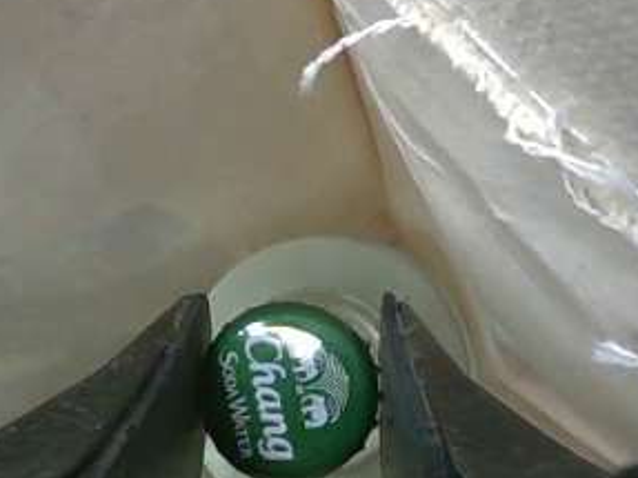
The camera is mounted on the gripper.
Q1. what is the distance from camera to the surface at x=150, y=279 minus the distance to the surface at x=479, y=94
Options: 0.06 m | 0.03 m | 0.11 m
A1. 0.11 m

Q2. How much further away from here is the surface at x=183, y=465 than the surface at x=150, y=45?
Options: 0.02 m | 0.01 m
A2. 0.02 m

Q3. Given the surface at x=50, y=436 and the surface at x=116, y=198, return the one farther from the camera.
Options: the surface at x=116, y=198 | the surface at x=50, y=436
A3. the surface at x=116, y=198

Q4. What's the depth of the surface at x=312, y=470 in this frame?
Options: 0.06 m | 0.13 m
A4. 0.13 m

